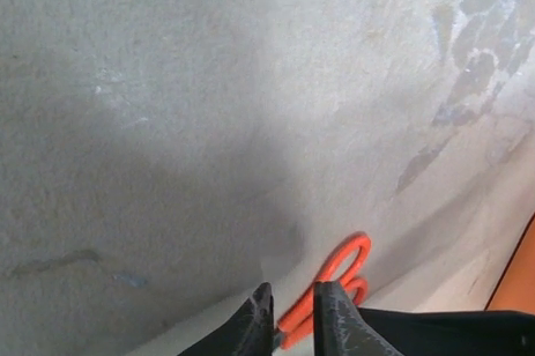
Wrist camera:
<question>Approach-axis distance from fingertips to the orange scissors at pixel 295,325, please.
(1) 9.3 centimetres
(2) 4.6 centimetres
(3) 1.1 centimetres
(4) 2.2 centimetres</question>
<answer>3</answer>
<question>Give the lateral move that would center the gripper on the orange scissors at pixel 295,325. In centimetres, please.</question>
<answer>Left by 0.5 centimetres.</answer>
